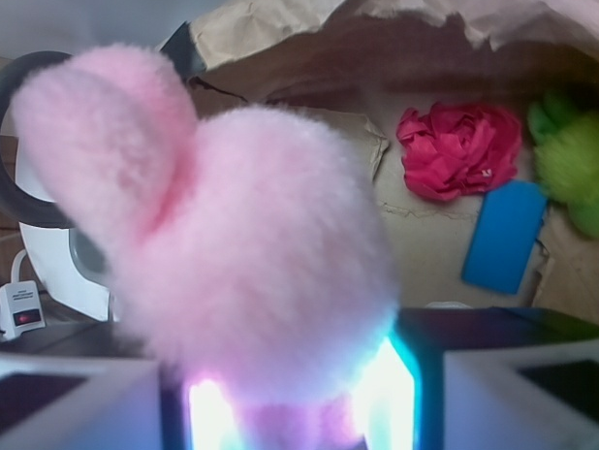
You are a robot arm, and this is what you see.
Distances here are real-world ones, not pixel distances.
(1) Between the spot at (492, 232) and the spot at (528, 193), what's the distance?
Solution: about 2.5 cm
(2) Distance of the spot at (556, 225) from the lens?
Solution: about 16.1 cm
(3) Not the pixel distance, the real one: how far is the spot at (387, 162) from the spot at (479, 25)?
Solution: about 11.1 cm
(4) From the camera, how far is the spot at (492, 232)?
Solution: about 16.3 cm
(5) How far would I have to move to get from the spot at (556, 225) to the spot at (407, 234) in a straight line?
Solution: about 7.6 cm
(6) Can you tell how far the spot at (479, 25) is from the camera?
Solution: about 8.2 cm
